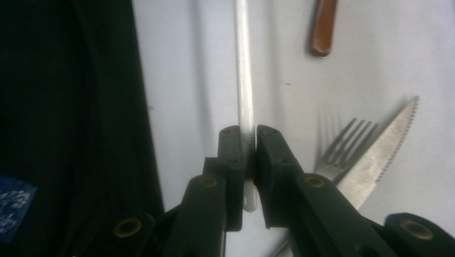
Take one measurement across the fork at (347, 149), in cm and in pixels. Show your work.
Physical span ≈ 2.1 cm
Edges: (335, 140), (358, 157)
Apparent span = √((358 - 335)² + (157 - 140)²) = 29 px
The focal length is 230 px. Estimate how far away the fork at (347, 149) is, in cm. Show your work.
Distance = focal length × physical span / apparent span = 230 × 2.1 / 29 = 16.7 cm
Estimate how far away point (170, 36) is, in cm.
15.9
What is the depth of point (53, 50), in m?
0.167
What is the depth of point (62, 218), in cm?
18.5
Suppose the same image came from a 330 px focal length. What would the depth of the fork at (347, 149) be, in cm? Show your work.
Distance = focal length × physical span / apparent span = 330 × 2.1 / 29 = 23.9 cm
